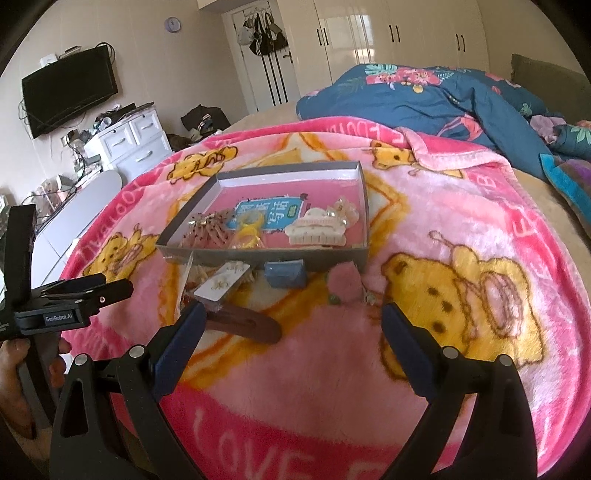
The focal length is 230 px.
Question: The blue floral duvet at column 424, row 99 from the brown hair clip at column 245, row 325, distance, in cm?
Answer: 62.4

Question: How far apart are the grey box at column 258, row 255 and the white earring card at column 223, row 282 in real space, point to point, in cm?
Answer: 5.1

Question: How far back from the lens is the blue floral duvet, in cm?
Answer: 42.1

Question: How far is the small blue box at column 286, row 275 located from the pink bear blanket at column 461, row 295, in cm?
Answer: 19.1

Question: What does the small blue box at column 286, row 275 measure lengthwise, in cm?
Answer: 4.6

